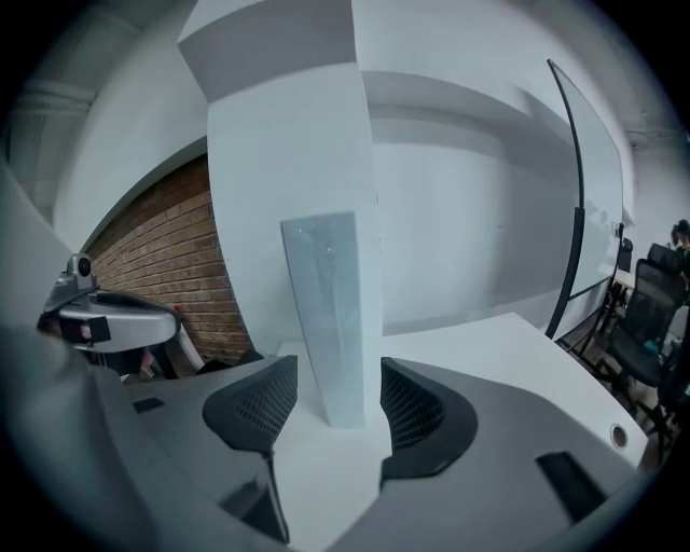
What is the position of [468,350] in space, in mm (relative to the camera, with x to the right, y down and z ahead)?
(322, 193, 338)

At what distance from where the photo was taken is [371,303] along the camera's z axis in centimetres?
40.2

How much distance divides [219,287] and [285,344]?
436mm

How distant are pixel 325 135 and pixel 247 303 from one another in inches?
18.36

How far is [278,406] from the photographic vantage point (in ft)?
0.27

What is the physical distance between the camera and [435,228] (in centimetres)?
52.2

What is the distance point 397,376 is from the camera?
86mm

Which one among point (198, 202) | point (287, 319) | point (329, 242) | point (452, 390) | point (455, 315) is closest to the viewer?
point (452, 390)

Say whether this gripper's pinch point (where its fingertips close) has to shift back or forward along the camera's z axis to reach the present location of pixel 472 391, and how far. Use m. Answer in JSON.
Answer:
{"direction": "back", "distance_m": 0.057}

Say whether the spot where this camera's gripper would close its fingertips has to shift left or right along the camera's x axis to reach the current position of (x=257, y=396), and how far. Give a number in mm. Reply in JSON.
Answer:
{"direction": "left", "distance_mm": 35}

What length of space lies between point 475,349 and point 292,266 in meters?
0.48

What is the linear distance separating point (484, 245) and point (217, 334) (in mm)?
1317

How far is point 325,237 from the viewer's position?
11.4cm

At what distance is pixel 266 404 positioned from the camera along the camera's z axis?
0.07 metres

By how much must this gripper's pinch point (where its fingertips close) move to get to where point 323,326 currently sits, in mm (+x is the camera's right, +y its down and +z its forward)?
(-11, -8, 36)

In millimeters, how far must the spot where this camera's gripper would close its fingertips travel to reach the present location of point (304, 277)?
60

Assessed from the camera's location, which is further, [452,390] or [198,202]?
[198,202]

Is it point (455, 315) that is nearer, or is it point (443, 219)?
point (443, 219)

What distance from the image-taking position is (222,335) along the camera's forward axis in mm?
701

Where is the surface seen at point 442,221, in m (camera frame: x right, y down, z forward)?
(0.353, -0.195, 0.513)

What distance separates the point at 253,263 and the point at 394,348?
0.42 meters

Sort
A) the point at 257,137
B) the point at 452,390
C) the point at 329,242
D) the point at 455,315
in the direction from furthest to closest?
the point at 455,315 → the point at 257,137 → the point at 329,242 → the point at 452,390

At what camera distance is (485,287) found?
23.64 inches

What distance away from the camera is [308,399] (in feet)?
0.94

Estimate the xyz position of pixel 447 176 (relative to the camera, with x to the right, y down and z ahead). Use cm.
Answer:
(36.3, -34.8, 45.7)

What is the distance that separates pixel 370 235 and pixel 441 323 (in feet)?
1.93
